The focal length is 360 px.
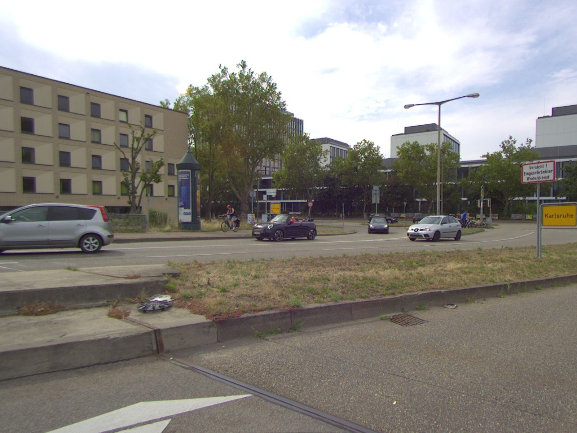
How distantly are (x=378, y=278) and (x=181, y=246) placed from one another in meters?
8.46

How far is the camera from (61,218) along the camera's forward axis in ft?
36.3

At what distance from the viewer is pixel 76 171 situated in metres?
39.2

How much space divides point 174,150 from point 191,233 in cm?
3265

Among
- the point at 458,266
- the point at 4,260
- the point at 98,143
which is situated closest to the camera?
the point at 458,266

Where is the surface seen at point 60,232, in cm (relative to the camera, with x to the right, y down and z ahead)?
(-690, 47, 1108)

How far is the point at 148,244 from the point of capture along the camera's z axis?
13902mm

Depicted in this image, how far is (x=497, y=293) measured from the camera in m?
6.78

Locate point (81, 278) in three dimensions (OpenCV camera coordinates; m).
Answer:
(-2.95, 0.85, 5.21)

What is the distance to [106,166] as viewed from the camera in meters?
41.5

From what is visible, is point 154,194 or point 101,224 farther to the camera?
point 154,194

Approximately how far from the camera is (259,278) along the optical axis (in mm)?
5985

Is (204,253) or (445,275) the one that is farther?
(204,253)

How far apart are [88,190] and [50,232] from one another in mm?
32740

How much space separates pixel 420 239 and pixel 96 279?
15.7 metres

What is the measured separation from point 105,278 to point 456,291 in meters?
5.76

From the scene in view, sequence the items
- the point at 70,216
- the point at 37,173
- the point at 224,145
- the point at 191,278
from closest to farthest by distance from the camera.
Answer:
the point at 191,278
the point at 70,216
the point at 37,173
the point at 224,145

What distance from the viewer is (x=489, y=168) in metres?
53.9

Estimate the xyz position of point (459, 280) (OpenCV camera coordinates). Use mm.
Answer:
(3310, 1198, 6725)

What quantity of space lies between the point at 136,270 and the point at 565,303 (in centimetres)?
725

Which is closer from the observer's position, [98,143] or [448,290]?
[448,290]

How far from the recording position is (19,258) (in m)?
9.04

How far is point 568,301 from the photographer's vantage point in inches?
240
